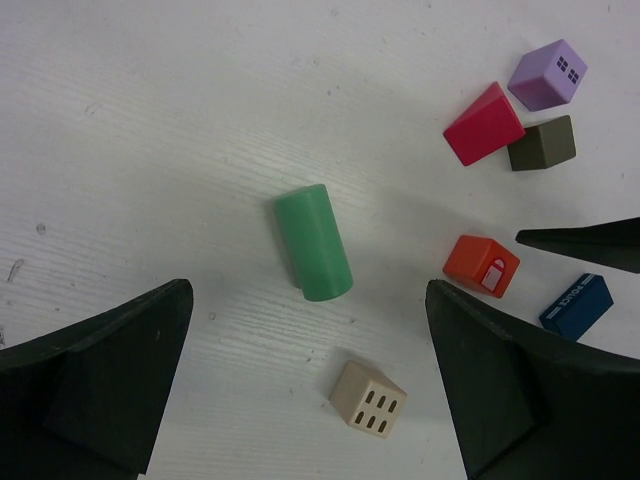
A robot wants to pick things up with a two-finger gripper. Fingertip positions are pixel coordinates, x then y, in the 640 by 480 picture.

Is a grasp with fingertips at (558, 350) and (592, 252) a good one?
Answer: Yes

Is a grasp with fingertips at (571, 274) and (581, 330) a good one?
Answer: Yes

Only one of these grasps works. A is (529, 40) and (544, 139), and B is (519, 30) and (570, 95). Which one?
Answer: B

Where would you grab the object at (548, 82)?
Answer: [[506, 50], [565, 107]]

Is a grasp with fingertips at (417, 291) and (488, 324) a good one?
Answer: No

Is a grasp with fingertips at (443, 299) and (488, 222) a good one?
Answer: Yes

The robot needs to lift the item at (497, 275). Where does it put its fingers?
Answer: [[450, 213], [488, 311]]

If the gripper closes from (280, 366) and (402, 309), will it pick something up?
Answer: No

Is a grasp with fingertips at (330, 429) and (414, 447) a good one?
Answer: No

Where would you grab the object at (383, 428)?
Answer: [[299, 424], [416, 365]]

